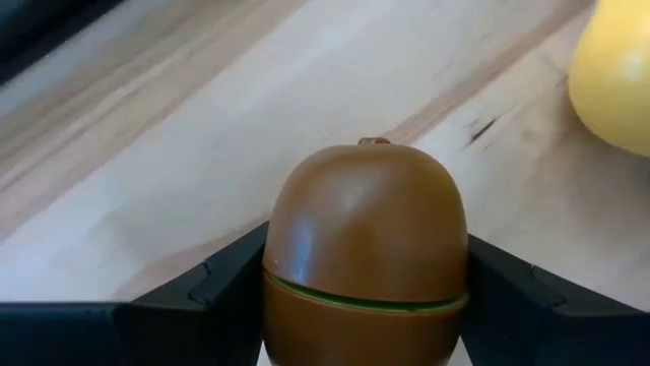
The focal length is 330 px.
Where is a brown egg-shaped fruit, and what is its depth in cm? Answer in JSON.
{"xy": [367, 240], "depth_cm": 7.1}
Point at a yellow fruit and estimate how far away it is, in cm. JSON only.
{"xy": [610, 69], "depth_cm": 9.7}
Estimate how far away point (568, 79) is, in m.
0.121
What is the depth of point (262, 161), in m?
0.111
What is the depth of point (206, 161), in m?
0.109
